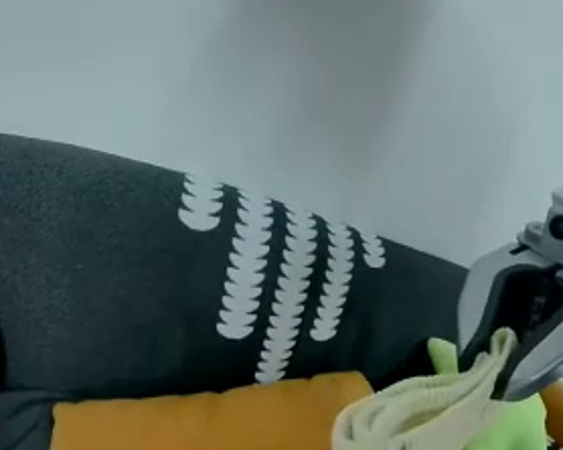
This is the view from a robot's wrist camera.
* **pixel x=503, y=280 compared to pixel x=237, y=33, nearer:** Pixel x=503, y=280.
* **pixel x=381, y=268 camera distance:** 466 millimeters.
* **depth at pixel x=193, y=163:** 416 millimeters.
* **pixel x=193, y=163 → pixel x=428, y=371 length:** 580 millimeters.
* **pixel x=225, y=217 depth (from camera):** 379 millimeters.
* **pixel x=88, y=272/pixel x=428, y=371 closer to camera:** Pixel x=88, y=272.
